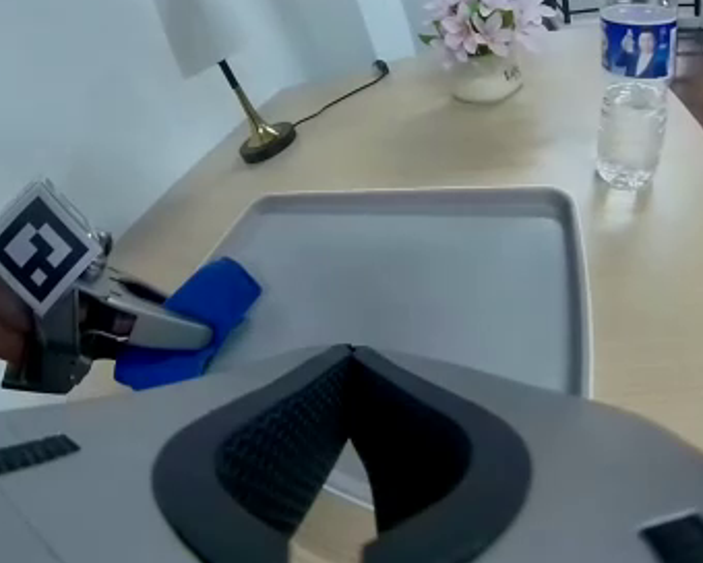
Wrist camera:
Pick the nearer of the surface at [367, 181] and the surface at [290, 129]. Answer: the surface at [367, 181]
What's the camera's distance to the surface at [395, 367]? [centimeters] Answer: about 9.6 centimetres
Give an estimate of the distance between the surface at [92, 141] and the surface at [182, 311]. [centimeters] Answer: about 58.5 centimetres
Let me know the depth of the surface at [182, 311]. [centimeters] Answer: about 26.5 centimetres
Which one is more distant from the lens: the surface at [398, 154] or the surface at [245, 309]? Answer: the surface at [398, 154]
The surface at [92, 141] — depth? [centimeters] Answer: about 52.2 centimetres
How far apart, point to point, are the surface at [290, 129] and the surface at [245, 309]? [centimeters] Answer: about 45.2 centimetres
